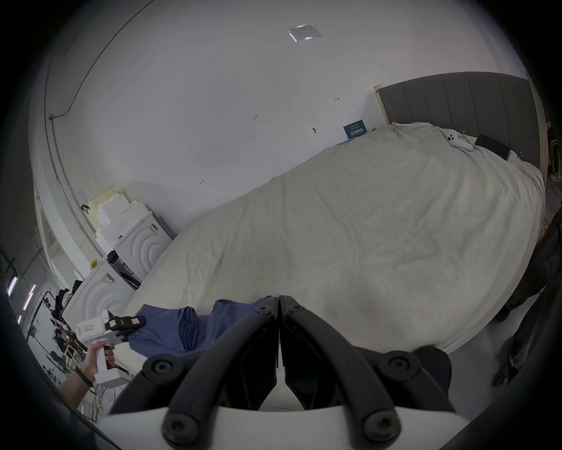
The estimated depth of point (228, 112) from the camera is 100.7 centimeters.
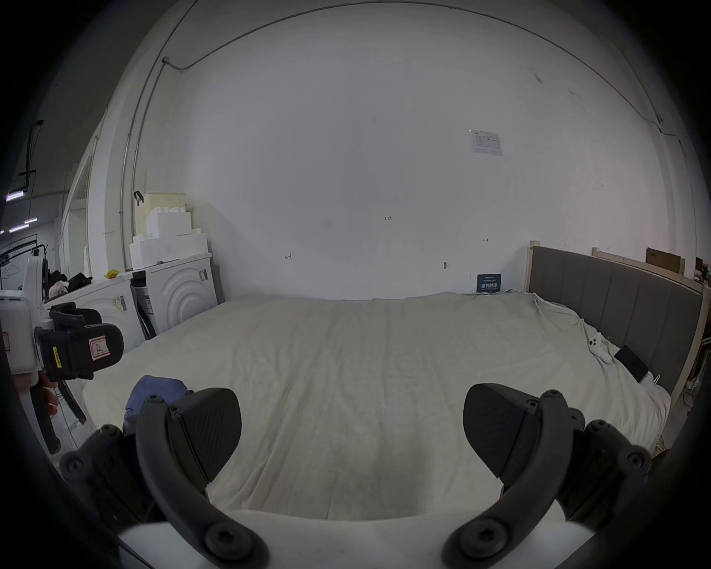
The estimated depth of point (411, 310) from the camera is 100.1 centimeters.
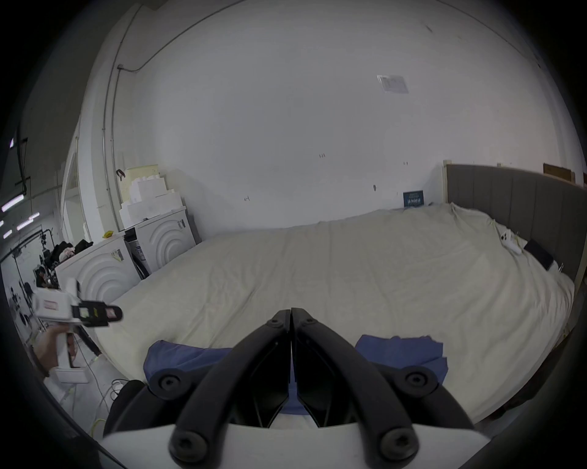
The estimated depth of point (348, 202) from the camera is 122.2 centimeters.
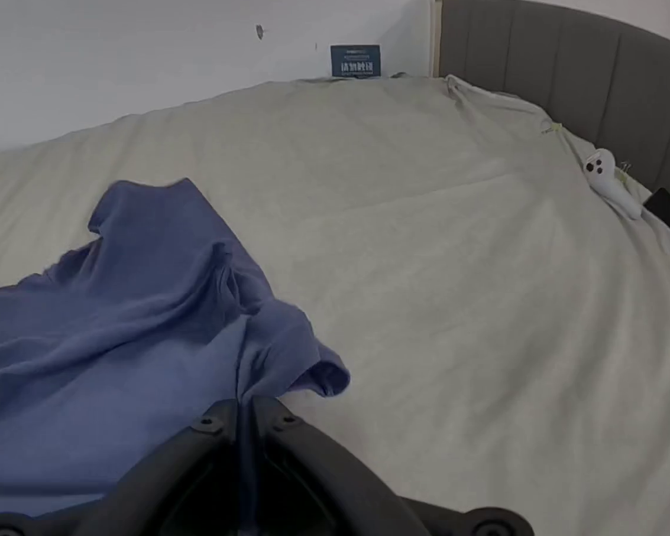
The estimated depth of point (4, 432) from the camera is 13.6 centimeters.
